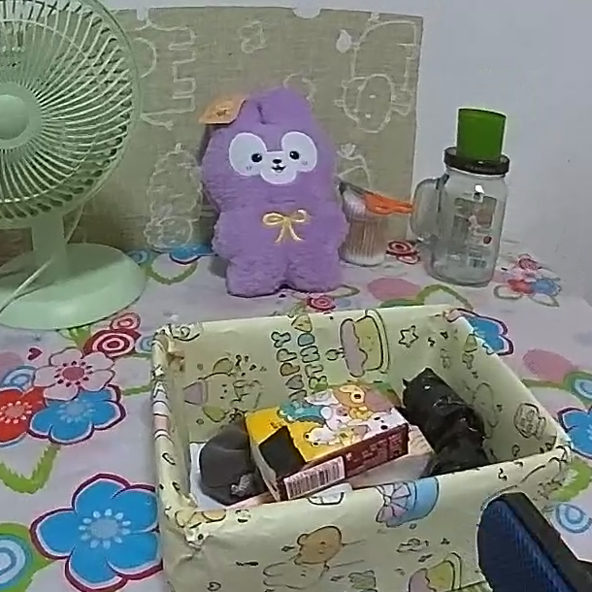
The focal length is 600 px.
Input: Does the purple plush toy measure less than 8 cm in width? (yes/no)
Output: No
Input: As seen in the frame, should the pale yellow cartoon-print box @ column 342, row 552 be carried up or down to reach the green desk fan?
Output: up
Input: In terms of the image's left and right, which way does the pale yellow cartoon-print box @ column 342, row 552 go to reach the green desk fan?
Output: left
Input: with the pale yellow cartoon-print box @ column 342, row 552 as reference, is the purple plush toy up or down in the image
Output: up
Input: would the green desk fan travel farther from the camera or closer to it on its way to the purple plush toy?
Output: farther
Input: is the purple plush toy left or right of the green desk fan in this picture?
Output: right
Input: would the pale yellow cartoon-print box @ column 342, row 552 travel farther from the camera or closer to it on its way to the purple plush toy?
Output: farther
